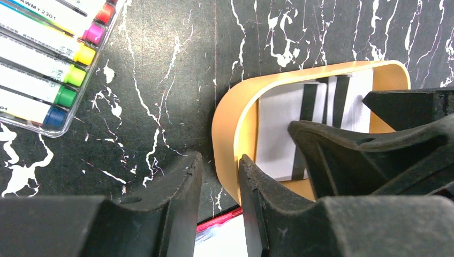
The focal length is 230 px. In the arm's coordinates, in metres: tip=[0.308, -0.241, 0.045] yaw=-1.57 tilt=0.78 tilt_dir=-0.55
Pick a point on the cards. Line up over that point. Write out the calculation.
Cards: pixel (278, 128)
Spot straight below the gripper: (201, 145)
Error right in the image ~ 0.064 m
Error up in the image ~ 0.009 m
Image right, in the arm's axes = (cos(yaw), sin(yaw)) = (cos(-1.57), sin(-1.57)) = (0.001, -1.000)
Image up, in the arm's axes = (-sin(yaw), cos(yaw)) = (1.000, 0.001)
Move = error right * image right + error up * image up = 0.064 * (0.001, -1.000) + 0.009 * (1.000, 0.001) = (0.009, -0.064) m
Goal = tip + move = (0.308, -0.241) + (0.009, -0.064) = (0.317, -0.305) m
Length of the move = sqrt(0.009**2 + (-0.064)**2) = 0.065 m
Lined up already (within 0.02 m)? 0.065 >= 0.02, so no
